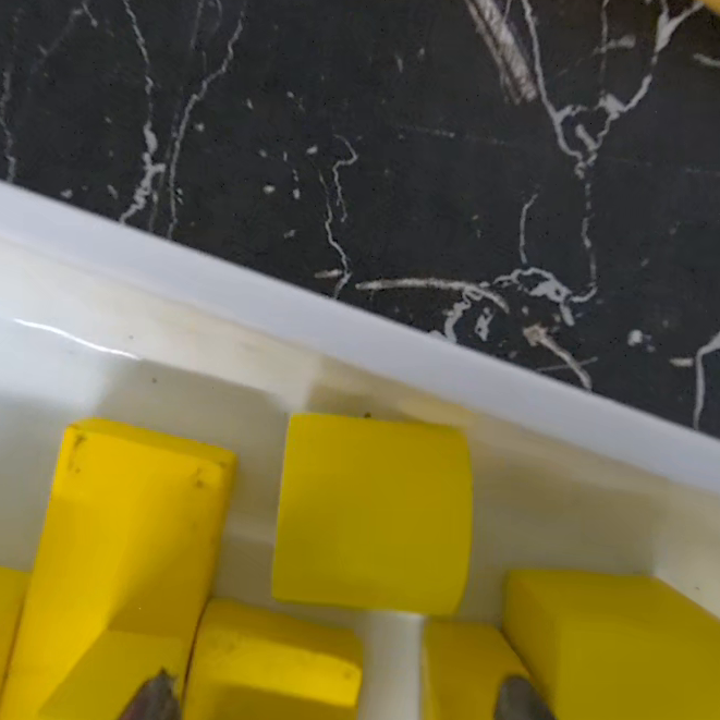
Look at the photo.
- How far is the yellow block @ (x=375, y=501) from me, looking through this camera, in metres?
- 0.116 metres or so.
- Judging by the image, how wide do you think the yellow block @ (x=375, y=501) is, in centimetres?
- 3.0 centimetres, roughly.
